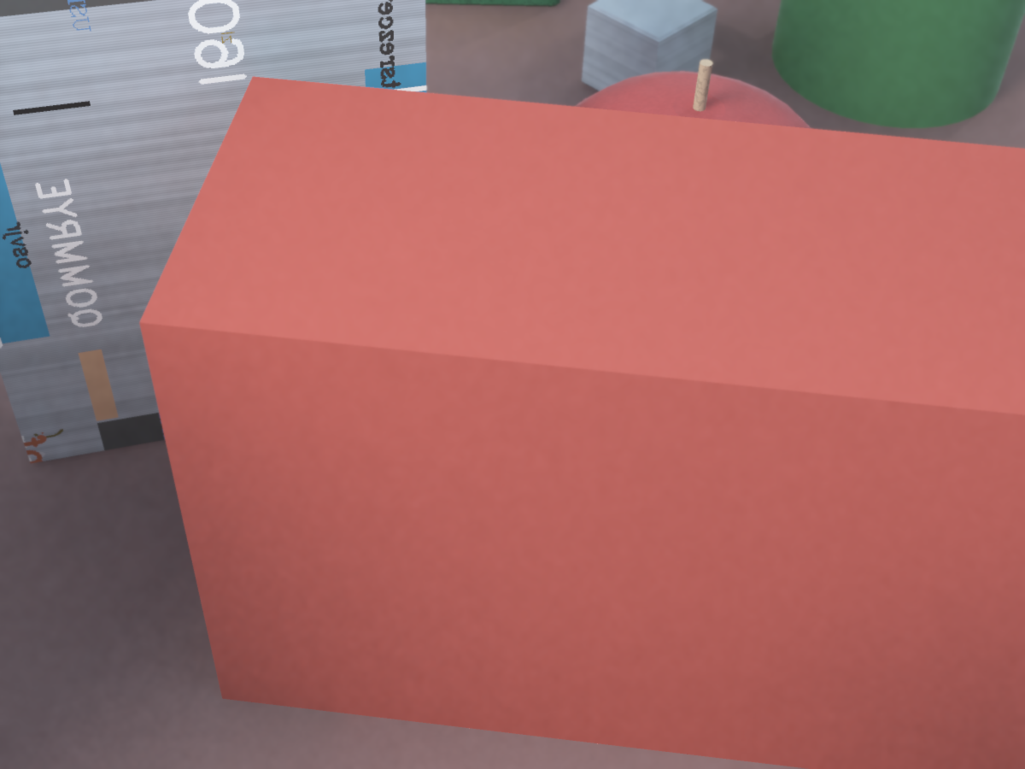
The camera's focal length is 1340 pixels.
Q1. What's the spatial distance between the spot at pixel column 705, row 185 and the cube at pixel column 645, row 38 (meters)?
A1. 0.173

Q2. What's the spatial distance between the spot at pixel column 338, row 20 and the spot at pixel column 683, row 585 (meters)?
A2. 0.111

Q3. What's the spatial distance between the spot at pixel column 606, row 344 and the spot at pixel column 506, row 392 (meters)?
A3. 0.015

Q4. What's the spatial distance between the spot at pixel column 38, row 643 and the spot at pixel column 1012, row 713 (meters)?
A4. 0.174

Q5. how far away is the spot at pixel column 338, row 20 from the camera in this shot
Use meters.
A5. 0.230

